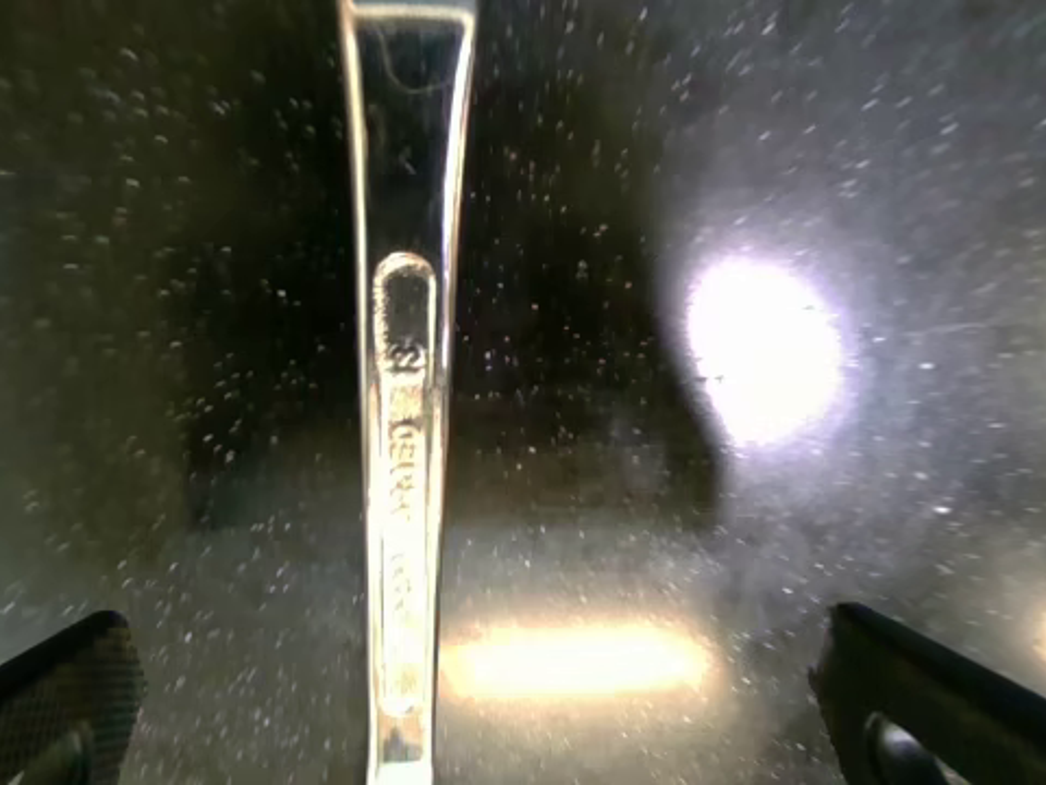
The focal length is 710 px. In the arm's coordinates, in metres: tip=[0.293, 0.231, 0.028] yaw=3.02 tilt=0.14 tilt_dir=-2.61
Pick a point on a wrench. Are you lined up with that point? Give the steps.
Wrench: at (399, 439)
Spot straight below the gripper: (455, 556)
Offset right in the picture ≈ -0.008 m
Offset up in the picture ≈ 0.023 m
Picture right, in the arm's axes = (cos(yaw), sin(yaw)) = (cos(3.02), sin(3.02)) = (-0.993, 0.121)
Picture up, in the arm's axes = (-sin(yaw), cos(yaw)) = (-0.121, -0.993)
Move = offset right × picture right + offset up × picture up = -0.008 × (-0.993, 0.121) + 0.023 × (-0.121, -0.993) = (0.005, -0.024) m
Target = tip + move = (0.293, 0.231) + (0.005, -0.024) = (0.298, 0.207) m
Length of the move = √(0.005² + (-0.024)²) = 0.025 m
Lined up (within 0.02 m)? 0.025 ≥ 0.02, so no
